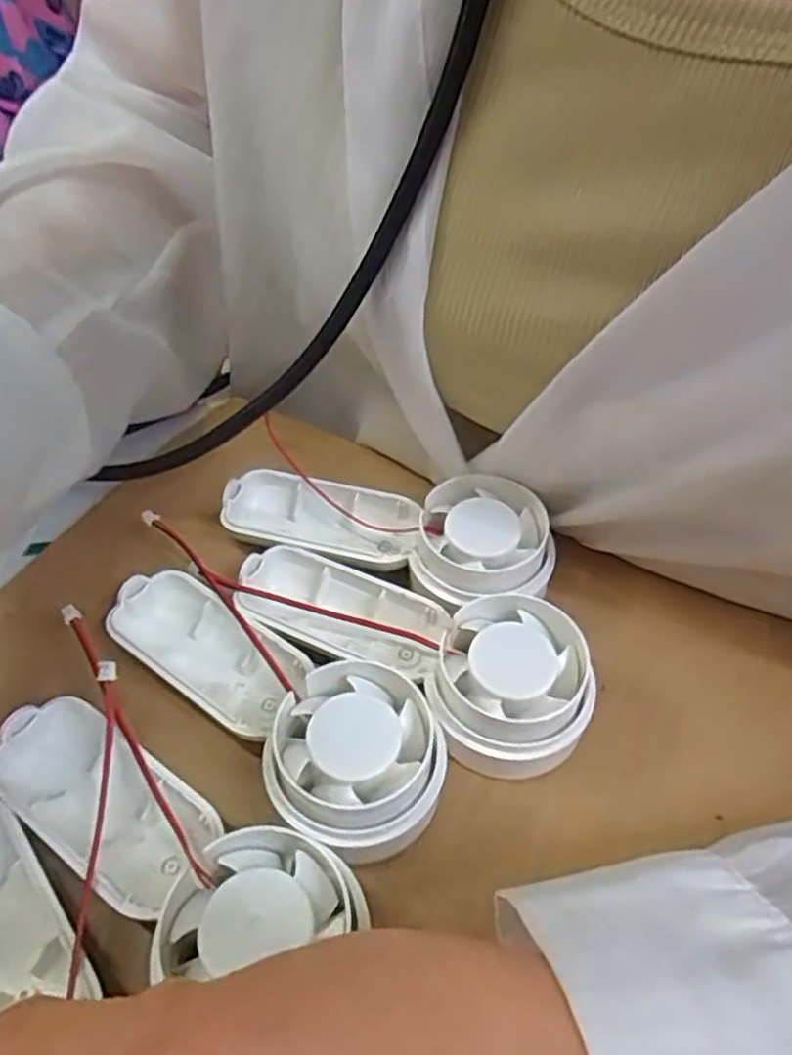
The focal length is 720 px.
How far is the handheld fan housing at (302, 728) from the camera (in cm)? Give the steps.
Endpoints: (134, 576), (406, 848)
Physical size ≈ 11.0 cm
Size in pixels = √((406 - 134)² + (848 - 576)²) = 385 px
Depth = focal length · physical size / size in pixels = 720 · 11.0 / 385 = 20.6 cm
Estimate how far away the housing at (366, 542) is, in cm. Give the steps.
Endpoints: (223, 527), (551, 534)
Physical size ≈ 11.1 cm
Size in pixels = √((551 - 223)² + (534 - 527)²) = 328 px
Depth = focal length · physical size / size in pixels = 720 · 11.1 / 328 = 24.4 cm
